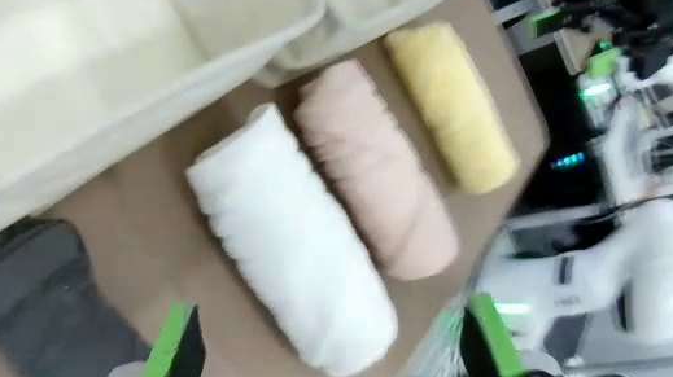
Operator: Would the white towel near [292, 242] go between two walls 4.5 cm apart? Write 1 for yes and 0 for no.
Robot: 0
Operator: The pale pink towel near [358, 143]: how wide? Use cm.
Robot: 7.9 cm
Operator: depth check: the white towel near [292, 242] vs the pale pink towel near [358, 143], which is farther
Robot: The pale pink towel
